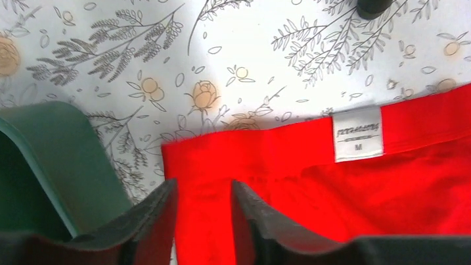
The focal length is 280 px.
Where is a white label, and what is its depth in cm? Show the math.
Location: (358, 124)
Endpoints: (333, 137), (381, 131)
Apparent size = sqrt((381 - 333)^2 + (137 - 131)^2) = 48 px
True size ≈ 3.4 cm
Distance from the camera = focal length * true size / apparent size = 280 * 3.4 / 48 = 19.8 cm
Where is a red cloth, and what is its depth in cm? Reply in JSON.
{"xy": [410, 191], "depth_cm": 20.9}
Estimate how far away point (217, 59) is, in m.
0.189
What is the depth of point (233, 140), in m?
0.199
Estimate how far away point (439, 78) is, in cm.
18.9
